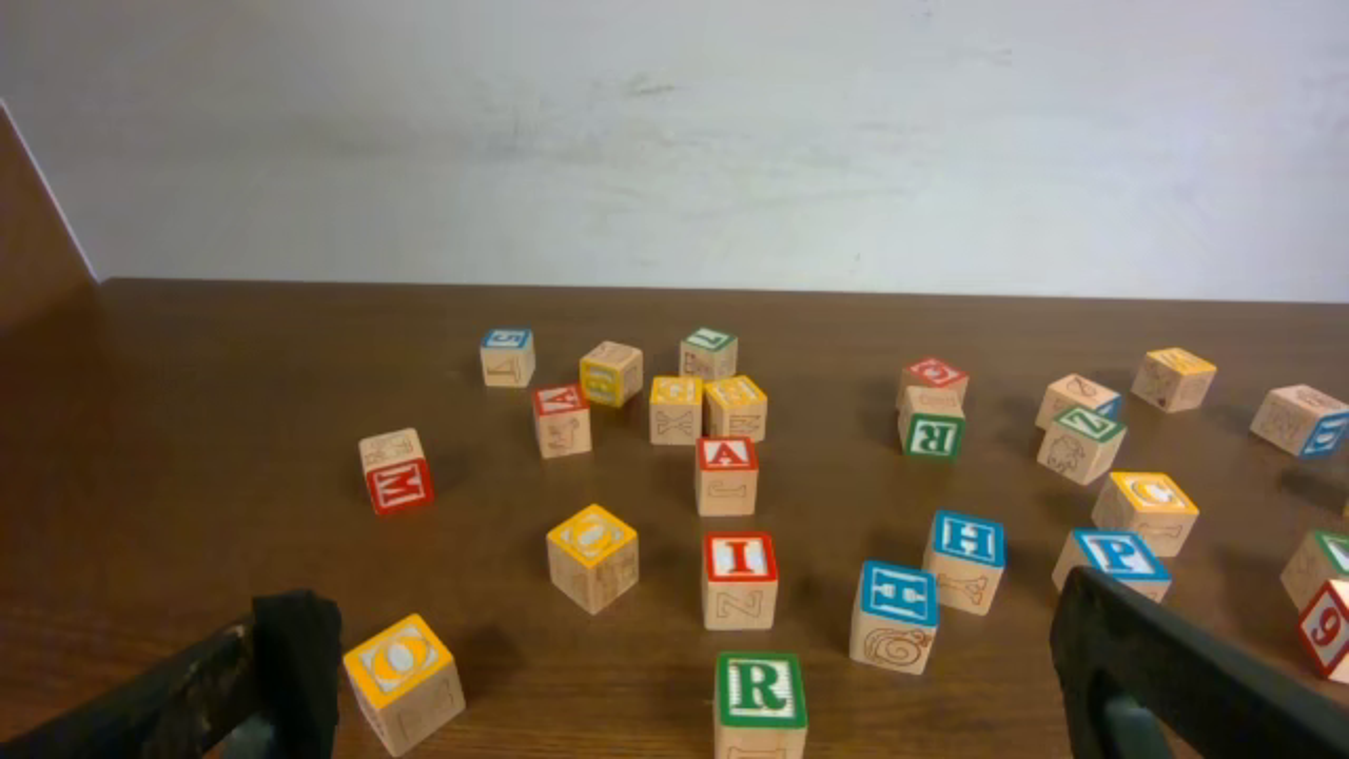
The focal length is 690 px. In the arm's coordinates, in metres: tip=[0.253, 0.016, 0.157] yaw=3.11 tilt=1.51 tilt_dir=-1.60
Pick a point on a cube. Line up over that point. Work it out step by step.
Cube: at (896, 614)
Going straight down, the gripper lands: below the image
Gap right in the image ≈ 0.090 m
Gap up in the image ≈ 0.123 m
Image right, in the arm's axes = (cos(yaw), sin(yaw)) = (cos(3.11), sin(3.11)) = (-1.000, 0.032)
Image up, in the arm's axes = (-sin(yaw), cos(yaw)) = (-0.032, -1.000)
Move = gap right × image right + gap up × image up = 0.090 × (-1.000, 0.032) + 0.123 × (-0.032, -1.000) = (-0.094, -0.120) m
New position = tip + move = (0.253, 0.016) + (-0.094, -0.120) = (0.159, -0.104) m
Length of the move = √((-0.094)² + (-0.120)²) = 0.152 m
Lined up before the move (within 0.02 m)? 0.152 ≥ 0.02, so no
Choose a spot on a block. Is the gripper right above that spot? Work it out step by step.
Block: at (401, 665)
Going straight down, the gripper lands: below the image
Gap right in the image ≈ -0.097 m
Gap up in the image ≈ 0.097 m
Image right, in the arm's axes = (cos(yaw), sin(yaw)) = (cos(3.11), sin(3.11)) = (-1.000, 0.032)
Image up, in the arm's axes = (-sin(yaw), cos(yaw)) = (-0.032, -1.000)
Move = gap right × image right + gap up × image up = -0.097 × (-1.000, 0.032) + 0.097 × (-0.032, -1.000) = (0.094, -0.100) m
New position = tip + move = (0.253, 0.016) + (0.094, -0.100) = (0.347, -0.084) m
Length of the move = √(0.094² + (-0.100)²) = 0.137 m
Lined up (within 0.02 m)? 0.137 ≥ 0.02, so no
